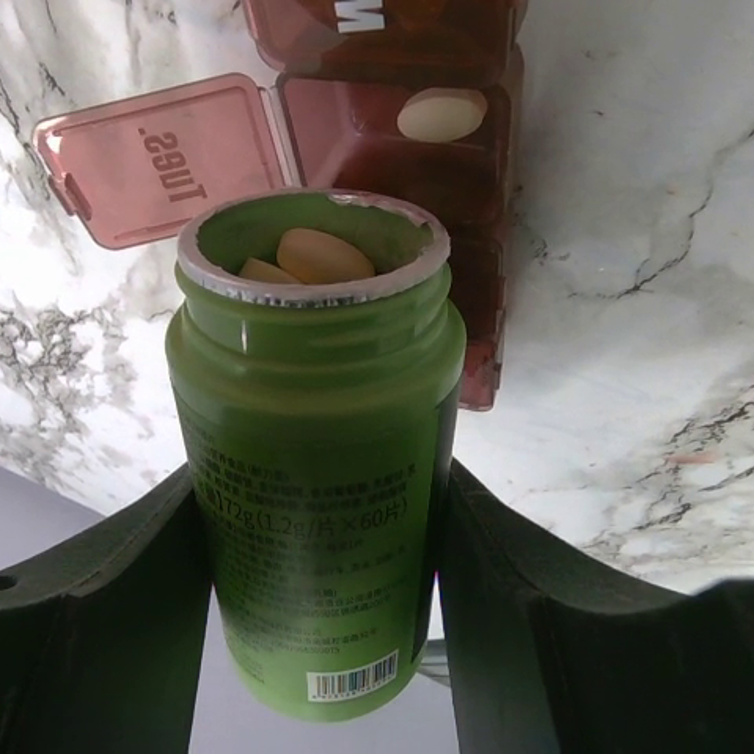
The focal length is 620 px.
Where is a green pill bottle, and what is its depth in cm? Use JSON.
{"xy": [314, 391], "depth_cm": 8.6}
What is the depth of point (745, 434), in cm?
15.9
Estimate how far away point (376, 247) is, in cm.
10.9
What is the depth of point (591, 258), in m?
0.131
